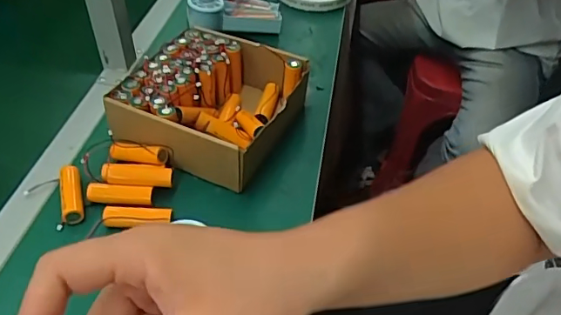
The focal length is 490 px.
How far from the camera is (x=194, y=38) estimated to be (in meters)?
0.661

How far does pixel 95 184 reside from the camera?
550mm

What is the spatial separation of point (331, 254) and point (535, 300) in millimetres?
293

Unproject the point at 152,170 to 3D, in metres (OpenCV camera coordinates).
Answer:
(-0.143, 0.015, 0.548)

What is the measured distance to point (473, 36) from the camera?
1237 millimetres

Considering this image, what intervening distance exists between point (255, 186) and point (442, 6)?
2.891 feet

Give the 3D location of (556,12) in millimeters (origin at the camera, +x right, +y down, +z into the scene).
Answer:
(632, -333, 1133)

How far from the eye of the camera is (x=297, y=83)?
2.083ft

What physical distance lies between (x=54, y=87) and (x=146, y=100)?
22.3 centimetres

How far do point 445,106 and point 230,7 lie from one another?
728 millimetres

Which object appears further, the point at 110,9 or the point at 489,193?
the point at 110,9

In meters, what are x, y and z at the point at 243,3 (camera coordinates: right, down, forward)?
(-0.062, -0.257, 0.824)

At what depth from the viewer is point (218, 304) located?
226mm

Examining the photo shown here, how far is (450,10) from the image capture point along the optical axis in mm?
1238

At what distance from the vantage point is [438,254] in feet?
1.021

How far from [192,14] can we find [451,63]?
0.754 meters

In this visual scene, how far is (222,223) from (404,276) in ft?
1.003

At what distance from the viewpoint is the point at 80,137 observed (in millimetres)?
616

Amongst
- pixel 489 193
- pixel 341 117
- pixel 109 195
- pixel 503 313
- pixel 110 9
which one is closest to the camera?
pixel 489 193

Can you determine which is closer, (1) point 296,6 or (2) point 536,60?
(1) point 296,6

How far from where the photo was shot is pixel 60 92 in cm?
71.3

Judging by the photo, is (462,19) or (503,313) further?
(462,19)

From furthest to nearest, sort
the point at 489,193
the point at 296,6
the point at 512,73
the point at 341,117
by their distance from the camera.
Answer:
the point at 341,117
the point at 512,73
the point at 296,6
the point at 489,193
